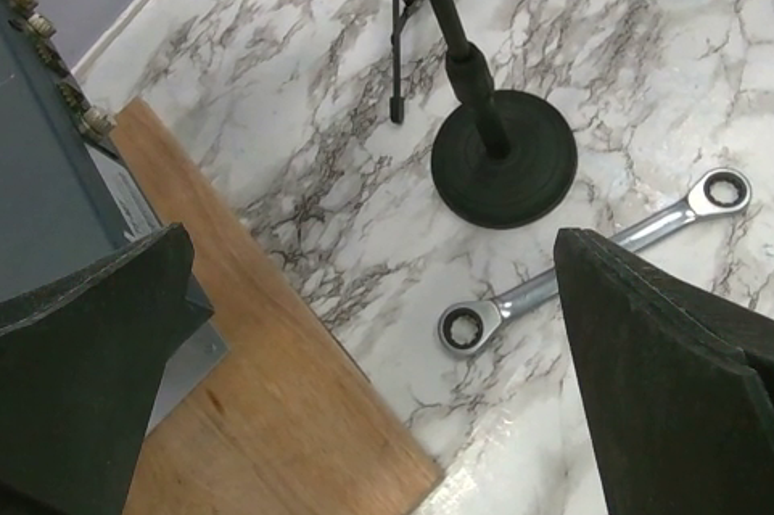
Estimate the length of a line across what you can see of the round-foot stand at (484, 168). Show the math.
True size ≈ 10.9 cm
Opposite edges: (436, 188), (572, 133)
Apparent size = sqrt((572 - 436)^2 + (188 - 133)^2) = 147 px
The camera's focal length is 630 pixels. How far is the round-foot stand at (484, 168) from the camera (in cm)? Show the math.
Depth = focal length * true size / apparent size = 630 * 10.9 / 147 = 46.7 cm
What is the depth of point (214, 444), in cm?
45.2
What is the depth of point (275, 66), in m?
0.587
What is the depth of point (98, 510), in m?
0.103
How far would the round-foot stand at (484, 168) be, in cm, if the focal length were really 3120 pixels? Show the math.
Depth = focal length * true size / apparent size = 3120 * 10.9 / 147 = 231.3 cm
